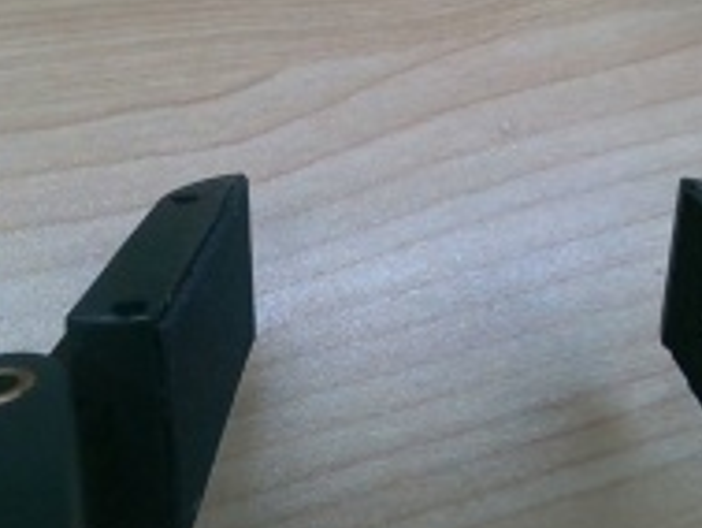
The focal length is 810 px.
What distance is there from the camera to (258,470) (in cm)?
11.4

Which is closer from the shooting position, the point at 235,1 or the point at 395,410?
the point at 395,410

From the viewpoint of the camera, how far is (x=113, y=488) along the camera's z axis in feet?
0.242

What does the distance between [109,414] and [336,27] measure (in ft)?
0.316

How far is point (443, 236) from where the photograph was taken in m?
0.130

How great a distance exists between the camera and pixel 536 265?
129 millimetres

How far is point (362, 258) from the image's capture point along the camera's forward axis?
0.128 metres

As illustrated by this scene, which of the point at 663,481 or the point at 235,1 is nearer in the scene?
the point at 663,481

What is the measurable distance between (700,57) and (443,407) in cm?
8.5

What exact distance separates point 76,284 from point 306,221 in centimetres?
3.6

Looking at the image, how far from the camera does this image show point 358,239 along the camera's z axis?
129 mm

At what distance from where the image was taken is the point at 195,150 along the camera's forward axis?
0.135 metres

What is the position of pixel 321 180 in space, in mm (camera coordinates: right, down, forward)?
(-5, -14, 134)

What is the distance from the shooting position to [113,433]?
0.072 meters

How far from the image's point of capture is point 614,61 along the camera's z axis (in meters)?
0.147

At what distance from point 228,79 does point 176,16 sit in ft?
0.057

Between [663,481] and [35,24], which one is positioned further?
[35,24]

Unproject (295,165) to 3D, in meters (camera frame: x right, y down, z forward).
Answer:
(-0.009, -0.017, 0.135)

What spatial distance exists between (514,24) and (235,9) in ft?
0.173

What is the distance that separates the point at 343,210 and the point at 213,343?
5.2 cm

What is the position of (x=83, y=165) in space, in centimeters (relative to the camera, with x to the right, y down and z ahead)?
(-4.4, -1.6, 13.3)
